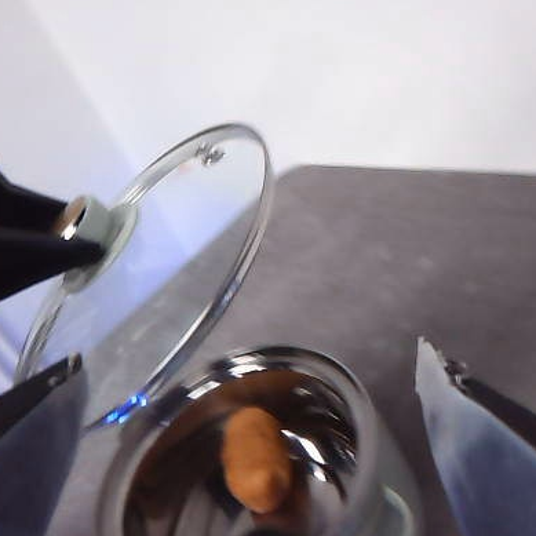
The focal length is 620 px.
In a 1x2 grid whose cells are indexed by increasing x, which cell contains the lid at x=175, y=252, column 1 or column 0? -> column 0
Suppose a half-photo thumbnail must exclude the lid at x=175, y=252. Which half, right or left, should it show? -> right
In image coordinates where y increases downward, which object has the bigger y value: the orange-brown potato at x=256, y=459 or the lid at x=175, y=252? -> the orange-brown potato
